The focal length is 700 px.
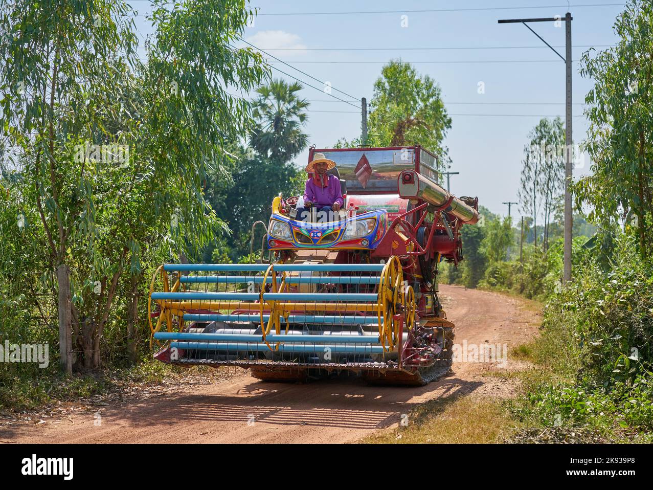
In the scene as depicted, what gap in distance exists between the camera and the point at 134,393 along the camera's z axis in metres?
10.5

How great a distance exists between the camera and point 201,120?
36.2 ft

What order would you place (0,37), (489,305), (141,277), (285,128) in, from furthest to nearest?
(285,128) > (489,305) > (141,277) > (0,37)

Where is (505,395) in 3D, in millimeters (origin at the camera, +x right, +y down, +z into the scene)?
(2635, 2203, 10204)

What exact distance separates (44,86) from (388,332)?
6026 millimetres

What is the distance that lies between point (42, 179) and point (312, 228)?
13.5ft

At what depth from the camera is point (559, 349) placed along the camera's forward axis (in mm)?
13075

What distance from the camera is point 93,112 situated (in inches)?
416

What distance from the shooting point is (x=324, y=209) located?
11766mm

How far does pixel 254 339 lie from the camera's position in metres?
9.49

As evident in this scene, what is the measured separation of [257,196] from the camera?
41011 millimetres

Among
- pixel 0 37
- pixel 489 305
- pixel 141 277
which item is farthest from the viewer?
pixel 489 305

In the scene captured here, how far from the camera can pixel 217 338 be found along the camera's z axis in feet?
31.6

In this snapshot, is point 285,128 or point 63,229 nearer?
point 63,229

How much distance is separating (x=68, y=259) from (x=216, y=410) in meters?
3.70

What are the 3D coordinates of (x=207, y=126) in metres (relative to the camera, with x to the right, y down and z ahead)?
(-1.90, -1.90, 11.12)

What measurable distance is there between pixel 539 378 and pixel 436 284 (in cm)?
356

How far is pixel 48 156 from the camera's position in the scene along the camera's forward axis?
991 centimetres

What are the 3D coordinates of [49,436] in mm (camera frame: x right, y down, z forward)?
(-3118, 2159, 7848)

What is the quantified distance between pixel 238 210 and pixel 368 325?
32.7 m

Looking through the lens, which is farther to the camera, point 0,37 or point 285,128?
point 285,128

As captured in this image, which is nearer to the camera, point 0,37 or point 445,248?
point 0,37

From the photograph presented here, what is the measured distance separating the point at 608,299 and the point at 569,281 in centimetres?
711
